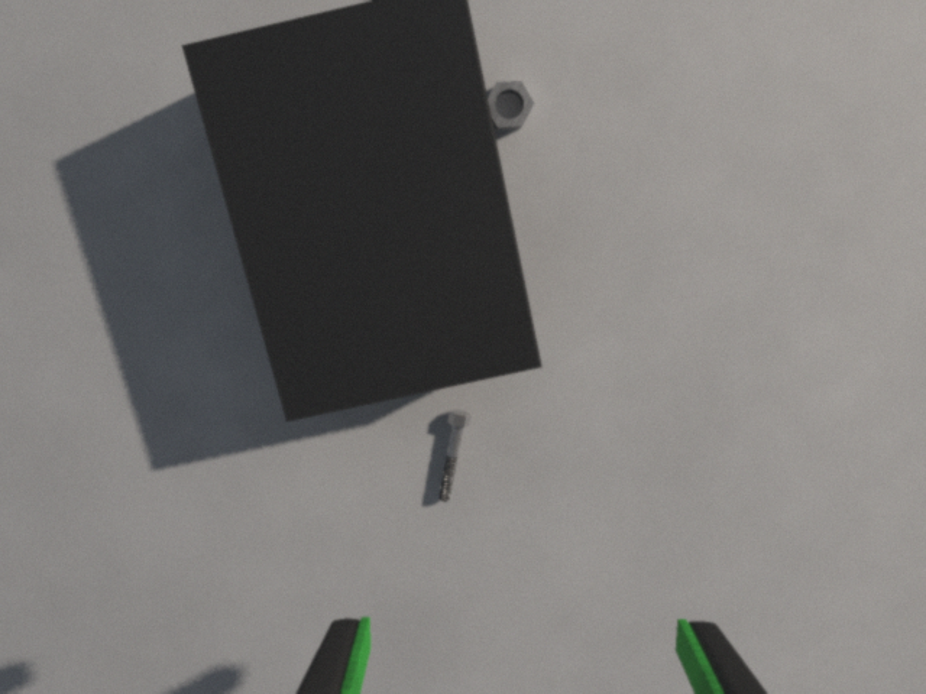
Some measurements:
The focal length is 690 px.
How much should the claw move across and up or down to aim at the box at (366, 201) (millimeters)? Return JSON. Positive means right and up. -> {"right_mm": -39, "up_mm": 90}
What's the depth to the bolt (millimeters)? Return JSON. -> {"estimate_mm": 225}
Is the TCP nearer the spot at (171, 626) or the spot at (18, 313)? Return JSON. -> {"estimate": "spot at (171, 626)"}
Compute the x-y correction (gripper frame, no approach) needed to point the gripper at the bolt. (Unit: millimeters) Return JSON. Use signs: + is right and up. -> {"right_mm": -17, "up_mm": 10}
